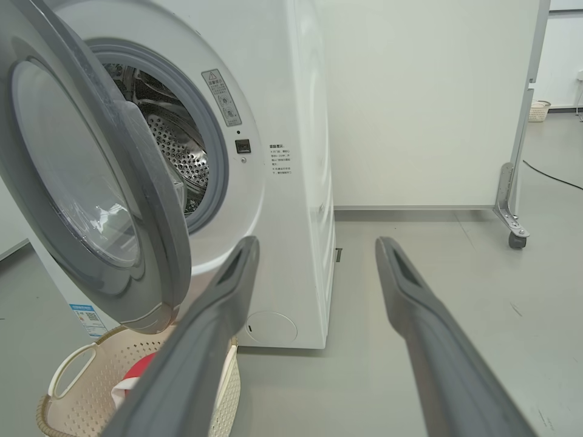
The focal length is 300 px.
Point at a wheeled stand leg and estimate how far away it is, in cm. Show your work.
Position in the image: (517, 238)
Opposite edges: (500, 173), (517, 248)
Apparent span = √((517 - 500)² + (248 - 173)²) = 77 px
Real span ≈ 24.1 cm
Depth = focal length × real span / apparent span = 300 × 24.1 / 77 = 93.9 cm
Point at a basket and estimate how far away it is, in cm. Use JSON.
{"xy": [75, 411], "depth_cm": 47.0}
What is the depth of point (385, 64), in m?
0.85
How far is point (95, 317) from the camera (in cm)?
67.0
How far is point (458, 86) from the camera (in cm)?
84.1
